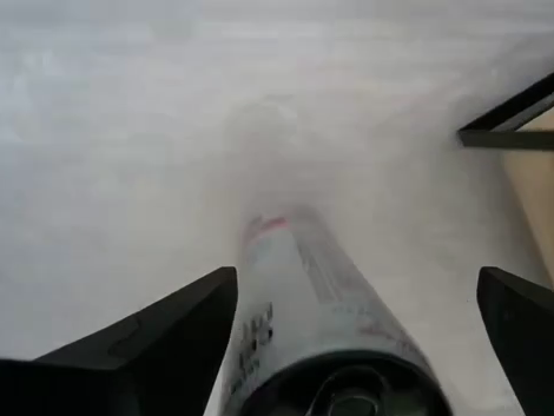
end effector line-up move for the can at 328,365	0.8cm left, 0.1cm down
